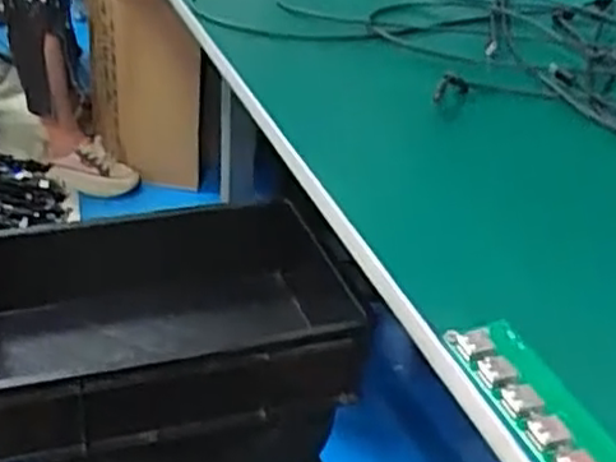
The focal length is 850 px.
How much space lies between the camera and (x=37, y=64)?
5.529 ft

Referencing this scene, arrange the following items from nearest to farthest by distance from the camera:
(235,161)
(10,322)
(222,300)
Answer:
(10,322) → (222,300) → (235,161)

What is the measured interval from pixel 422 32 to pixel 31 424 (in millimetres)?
507

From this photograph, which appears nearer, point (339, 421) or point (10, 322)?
point (10, 322)

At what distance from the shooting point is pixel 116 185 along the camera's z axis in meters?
1.964

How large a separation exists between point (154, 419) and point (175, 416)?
18 mm

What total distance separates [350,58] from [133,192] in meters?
1.265

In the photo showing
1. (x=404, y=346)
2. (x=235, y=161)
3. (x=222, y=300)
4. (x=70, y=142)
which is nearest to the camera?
(x=222, y=300)

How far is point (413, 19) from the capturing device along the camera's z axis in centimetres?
85.2

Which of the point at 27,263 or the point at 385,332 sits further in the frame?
the point at 385,332

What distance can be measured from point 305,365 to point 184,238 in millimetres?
229

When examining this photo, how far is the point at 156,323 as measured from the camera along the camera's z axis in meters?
0.899

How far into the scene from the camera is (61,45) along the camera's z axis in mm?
1689

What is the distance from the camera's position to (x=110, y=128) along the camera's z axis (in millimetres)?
2067

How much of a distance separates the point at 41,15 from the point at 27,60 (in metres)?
0.156

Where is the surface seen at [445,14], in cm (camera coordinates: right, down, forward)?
(13.4, -21.1, 84.6)

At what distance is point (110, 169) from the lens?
6.352 ft

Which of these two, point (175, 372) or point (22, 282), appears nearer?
point (175, 372)

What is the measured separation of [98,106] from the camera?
203.5 cm

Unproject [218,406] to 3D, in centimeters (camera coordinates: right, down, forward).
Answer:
(-8.0, 15.8, 76.3)

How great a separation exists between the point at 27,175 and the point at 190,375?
1.982ft

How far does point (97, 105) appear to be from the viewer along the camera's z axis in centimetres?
203.8

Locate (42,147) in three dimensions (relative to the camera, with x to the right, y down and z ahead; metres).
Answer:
(-0.663, -0.209, 2.088)
